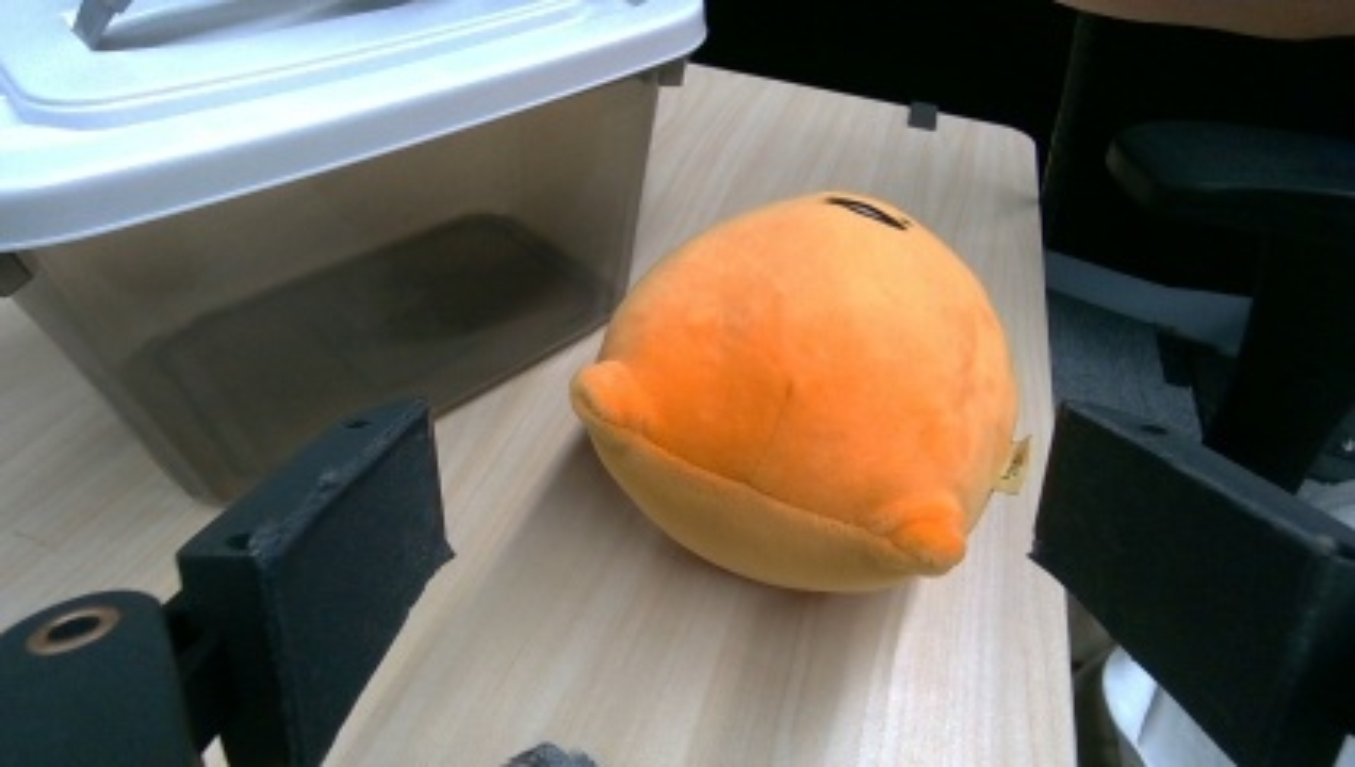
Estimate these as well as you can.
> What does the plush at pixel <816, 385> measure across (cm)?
approx. 11.4 centimetres
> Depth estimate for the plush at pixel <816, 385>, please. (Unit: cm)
approx. 17.3 centimetres
